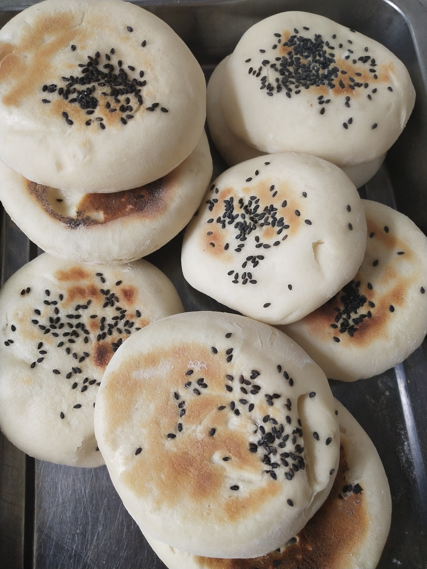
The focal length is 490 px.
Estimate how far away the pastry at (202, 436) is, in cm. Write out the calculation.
Edges: (217, 312), (217, 558)
Physical span ≈ 10.1 cm
Span in pixels = 558 − 312 = 246 px
Distance = focal length × physical span ÷ span in pixels = 490 × 10.1 ÷ 246 = 20.1 cm
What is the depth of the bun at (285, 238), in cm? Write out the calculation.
Edges: (183, 238), (366, 238)
Physical span ≈ 8.9 cm
Span in pixels = 366 − 183 = 183 px
Distance = focal length × physical span ÷ span in pixels = 490 × 8.9 ÷ 183 = 23.8 cm
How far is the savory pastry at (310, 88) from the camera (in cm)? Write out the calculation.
Edges: (207, 99), (415, 99)
Physical span ≈ 10.9 cm
Span in pixels = 415 − 207 = 208 px
Distance = focal length × physical span ÷ span in pixels = 490 × 10.9 ÷ 208 = 25.7 cm
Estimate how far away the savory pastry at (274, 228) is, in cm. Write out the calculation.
Edges: (183, 238), (366, 238)
Physical span ≈ 8.9 cm
Span in pixels = 366 − 183 = 183 px
Distance = focal length × physical span ÷ span in pixels = 490 × 8.9 ÷ 183 = 23.8 cm
